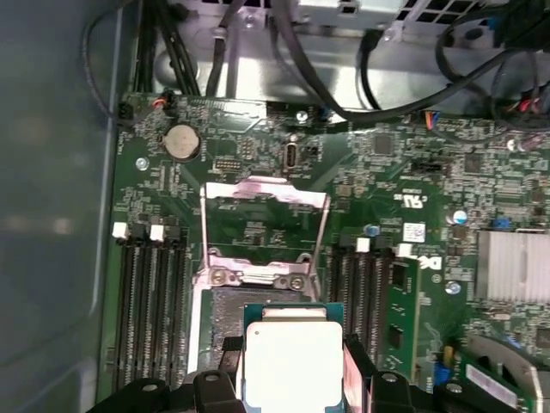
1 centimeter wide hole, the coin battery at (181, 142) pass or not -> Nope.
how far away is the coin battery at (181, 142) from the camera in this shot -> ~7.9 inches.
